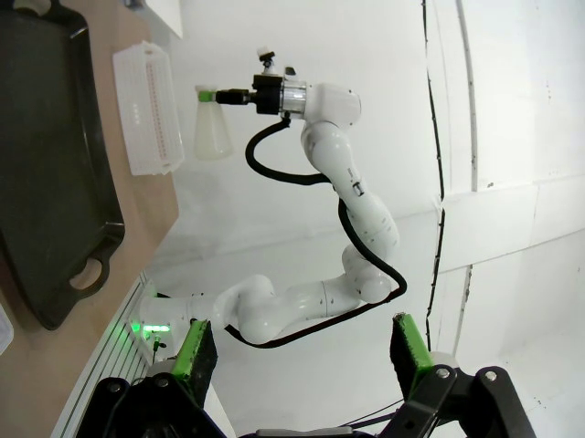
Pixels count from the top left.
Which is the more faraway one, the spot at pixel column 302, row 372 or the spot at pixel column 52, row 172?
the spot at pixel column 302, row 372
Range to the spot at pixel column 526, row 158?
1.62m
I'm wondering how far the spot at pixel column 243, row 330 is from the spot at pixel column 207, row 49.
1.19m
